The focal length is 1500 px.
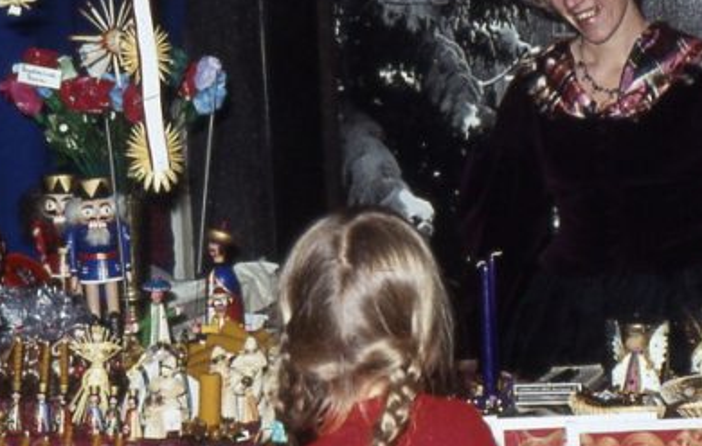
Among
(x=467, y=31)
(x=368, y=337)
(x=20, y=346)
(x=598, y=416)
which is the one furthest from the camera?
(x=467, y=31)

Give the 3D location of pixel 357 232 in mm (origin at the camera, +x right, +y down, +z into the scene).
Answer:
(8, 12, 1854)

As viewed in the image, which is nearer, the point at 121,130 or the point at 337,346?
the point at 337,346

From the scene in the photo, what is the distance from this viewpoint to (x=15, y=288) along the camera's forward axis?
315 cm

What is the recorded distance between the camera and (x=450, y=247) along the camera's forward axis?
15.5 feet

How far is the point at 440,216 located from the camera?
15.6 ft

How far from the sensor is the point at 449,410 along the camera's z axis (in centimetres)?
187

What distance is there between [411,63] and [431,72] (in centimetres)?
7

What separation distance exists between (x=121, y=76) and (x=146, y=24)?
53cm

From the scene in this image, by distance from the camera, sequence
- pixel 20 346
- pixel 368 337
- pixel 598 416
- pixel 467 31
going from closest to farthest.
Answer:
pixel 368 337 → pixel 598 416 → pixel 20 346 → pixel 467 31

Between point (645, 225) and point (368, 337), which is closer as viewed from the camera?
point (368, 337)

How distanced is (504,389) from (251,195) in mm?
2138

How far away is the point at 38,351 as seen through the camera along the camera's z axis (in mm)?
3021

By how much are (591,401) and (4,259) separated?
135cm

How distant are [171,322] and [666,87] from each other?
1184 millimetres

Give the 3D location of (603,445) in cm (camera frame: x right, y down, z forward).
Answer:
(41, 36, 241)

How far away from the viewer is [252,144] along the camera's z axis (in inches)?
184

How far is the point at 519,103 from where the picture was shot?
3.34 m

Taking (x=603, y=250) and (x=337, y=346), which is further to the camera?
(x=603, y=250)

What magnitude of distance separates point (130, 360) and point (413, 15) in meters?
2.04

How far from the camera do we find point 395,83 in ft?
15.6

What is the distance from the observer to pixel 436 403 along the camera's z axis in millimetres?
1873

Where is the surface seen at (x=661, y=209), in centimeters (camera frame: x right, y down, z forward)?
(66, -3, 319)
